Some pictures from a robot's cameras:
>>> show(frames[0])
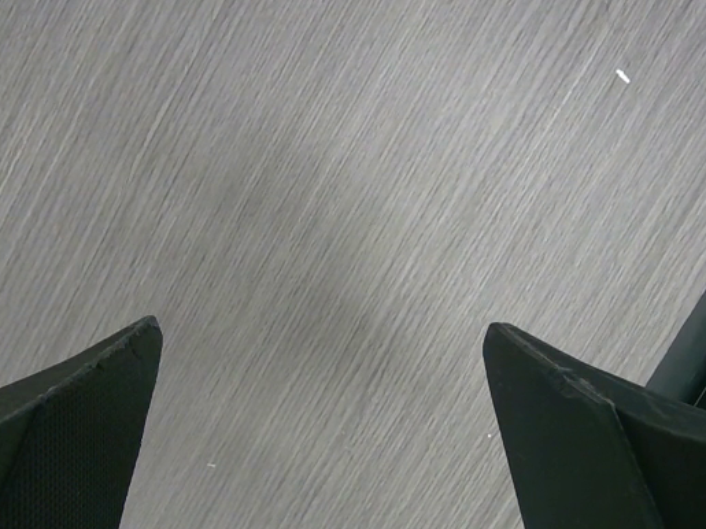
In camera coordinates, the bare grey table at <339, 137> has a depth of 10 in.
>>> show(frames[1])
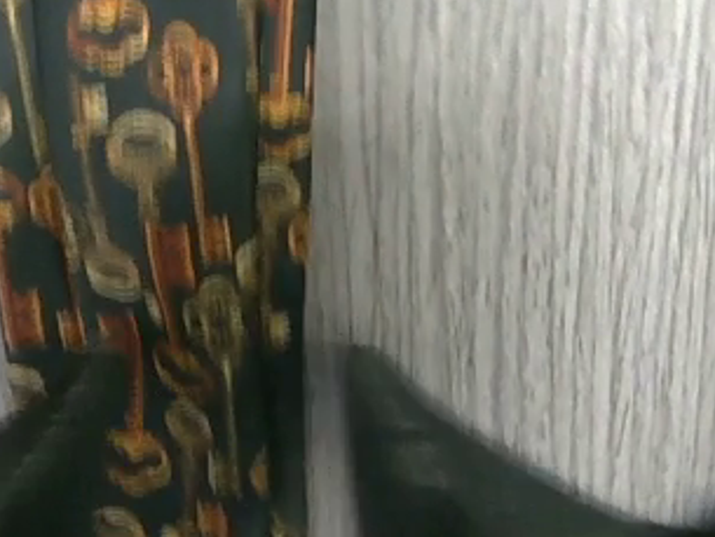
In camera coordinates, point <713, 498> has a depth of 6 in.
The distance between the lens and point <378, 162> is 6 in.
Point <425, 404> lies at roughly 5 in from the camera.
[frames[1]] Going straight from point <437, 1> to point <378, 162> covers 1 in.
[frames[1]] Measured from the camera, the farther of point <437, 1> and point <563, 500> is point <437, 1>.
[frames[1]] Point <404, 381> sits 5 in from the camera.
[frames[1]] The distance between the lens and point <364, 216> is 6 in.
